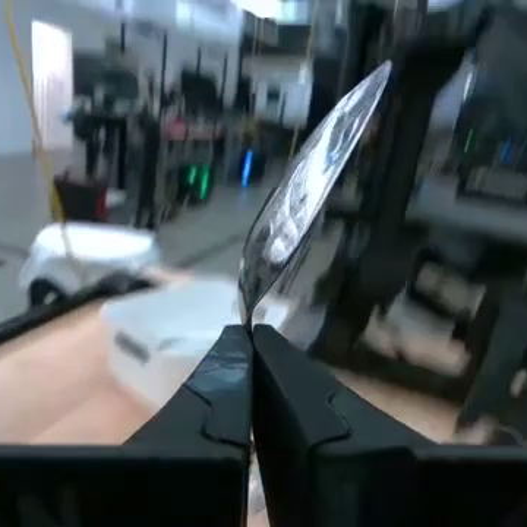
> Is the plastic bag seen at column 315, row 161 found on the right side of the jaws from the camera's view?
Yes.
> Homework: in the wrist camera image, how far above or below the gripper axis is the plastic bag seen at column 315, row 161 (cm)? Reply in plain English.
4.2 centimeters up in the tool frame.
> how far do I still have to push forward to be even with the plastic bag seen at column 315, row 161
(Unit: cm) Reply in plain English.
0.8 centimeters from the fingertips.
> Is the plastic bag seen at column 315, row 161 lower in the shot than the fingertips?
No.
